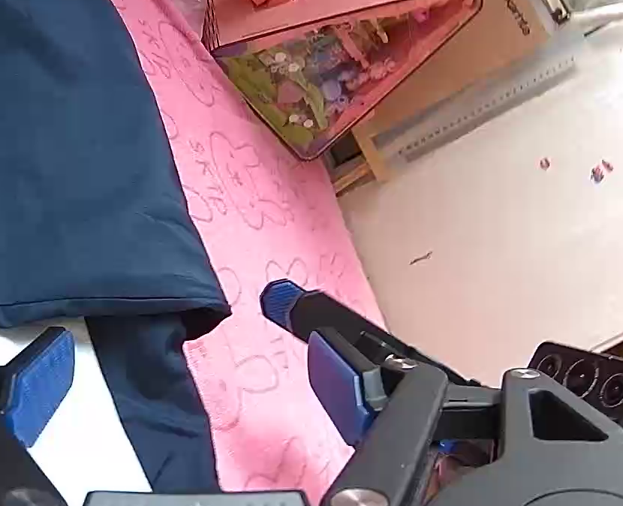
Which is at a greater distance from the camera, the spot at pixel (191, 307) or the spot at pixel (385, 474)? The spot at pixel (191, 307).
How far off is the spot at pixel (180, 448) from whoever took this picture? 0.177 m.
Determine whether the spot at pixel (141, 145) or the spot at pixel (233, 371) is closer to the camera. The spot at pixel (141, 145).
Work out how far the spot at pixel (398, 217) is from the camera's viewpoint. 0.661 m.
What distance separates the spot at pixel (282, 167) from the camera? 0.517 m.
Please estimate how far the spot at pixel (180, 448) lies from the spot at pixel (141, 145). 0.112 m.
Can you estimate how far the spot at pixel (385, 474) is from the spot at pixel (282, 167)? 0.463 m.
